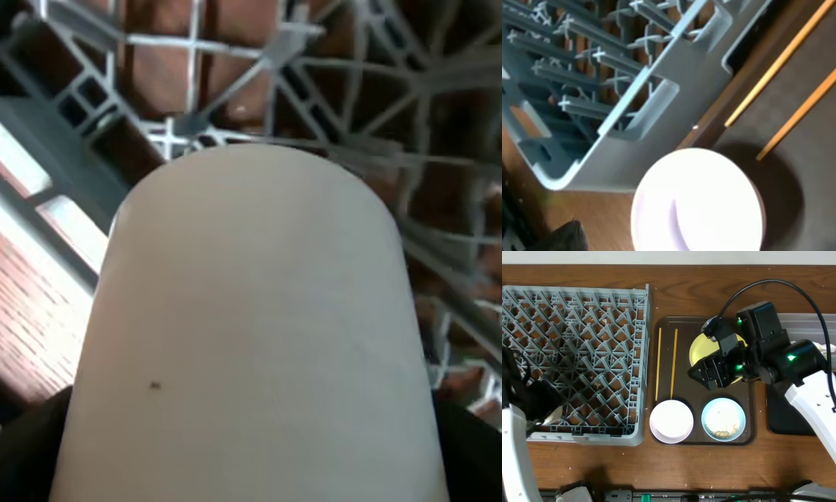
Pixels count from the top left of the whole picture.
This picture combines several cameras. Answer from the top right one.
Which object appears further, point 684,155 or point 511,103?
point 511,103

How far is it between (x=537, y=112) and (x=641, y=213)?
0.15 m

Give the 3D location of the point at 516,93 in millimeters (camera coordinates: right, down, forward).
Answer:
(-154, -33, 400)

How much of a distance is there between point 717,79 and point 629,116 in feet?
0.28

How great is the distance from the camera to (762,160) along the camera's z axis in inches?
12.57

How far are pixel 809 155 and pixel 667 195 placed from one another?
0.440 ft

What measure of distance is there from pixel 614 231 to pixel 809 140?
221 mm

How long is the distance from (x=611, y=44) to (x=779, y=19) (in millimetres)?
168

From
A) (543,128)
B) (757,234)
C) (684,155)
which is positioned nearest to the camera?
(757,234)

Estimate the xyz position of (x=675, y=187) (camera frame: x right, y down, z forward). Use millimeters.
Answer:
(7, 57, 346)

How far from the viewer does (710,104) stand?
35.1 cm

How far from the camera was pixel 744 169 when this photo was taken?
1.073 ft

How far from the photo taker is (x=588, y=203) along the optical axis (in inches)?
16.64

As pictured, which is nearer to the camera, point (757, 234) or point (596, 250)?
point (757, 234)

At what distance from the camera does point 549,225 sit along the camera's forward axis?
0.45 meters

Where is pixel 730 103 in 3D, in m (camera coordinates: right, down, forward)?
(0.057, -0.020, 0.340)

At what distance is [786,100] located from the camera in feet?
1.03

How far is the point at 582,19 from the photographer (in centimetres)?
41.8

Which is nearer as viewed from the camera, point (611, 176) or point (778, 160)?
point (778, 160)

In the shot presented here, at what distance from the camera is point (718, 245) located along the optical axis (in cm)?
32.8

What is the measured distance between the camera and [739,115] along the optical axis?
1.097 feet

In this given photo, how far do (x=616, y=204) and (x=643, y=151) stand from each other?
0.296 ft

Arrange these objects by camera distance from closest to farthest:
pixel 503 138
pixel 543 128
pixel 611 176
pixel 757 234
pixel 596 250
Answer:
pixel 757 234, pixel 611 176, pixel 543 128, pixel 596 250, pixel 503 138
